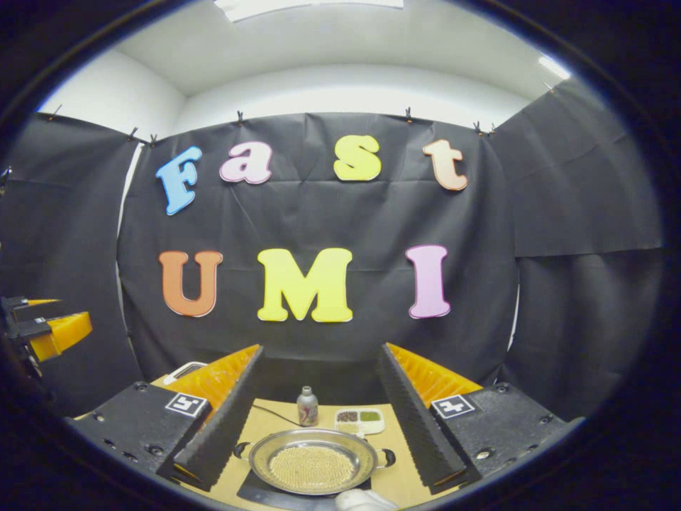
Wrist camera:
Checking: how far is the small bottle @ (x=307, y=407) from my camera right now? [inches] approx. 21.0 inches
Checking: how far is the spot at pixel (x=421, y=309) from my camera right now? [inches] approx. 30.9 inches
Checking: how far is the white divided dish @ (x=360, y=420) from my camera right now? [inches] approx. 22.5 inches
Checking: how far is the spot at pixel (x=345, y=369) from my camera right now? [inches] approx. 31.2 inches
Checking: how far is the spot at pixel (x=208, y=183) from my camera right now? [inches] approx. 33.9 inches
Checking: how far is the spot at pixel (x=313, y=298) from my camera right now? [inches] approx. 32.2 inches
